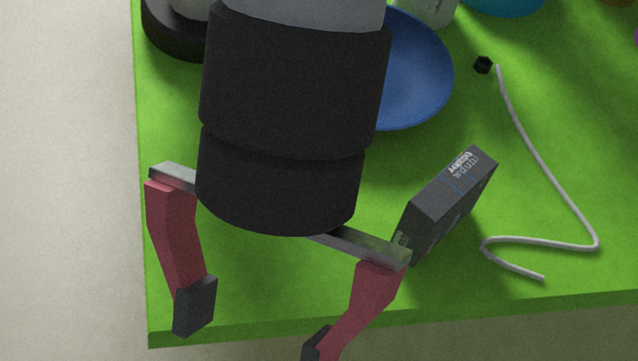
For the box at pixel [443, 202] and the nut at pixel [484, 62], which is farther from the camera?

The nut

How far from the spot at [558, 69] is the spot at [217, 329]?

0.435 m

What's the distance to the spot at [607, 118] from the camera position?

0.783 m

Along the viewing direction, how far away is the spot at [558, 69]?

0.810 m

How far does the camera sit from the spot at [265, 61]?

0.300 m

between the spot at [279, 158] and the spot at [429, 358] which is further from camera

The spot at [429, 358]

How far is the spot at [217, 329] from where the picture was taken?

0.605 m

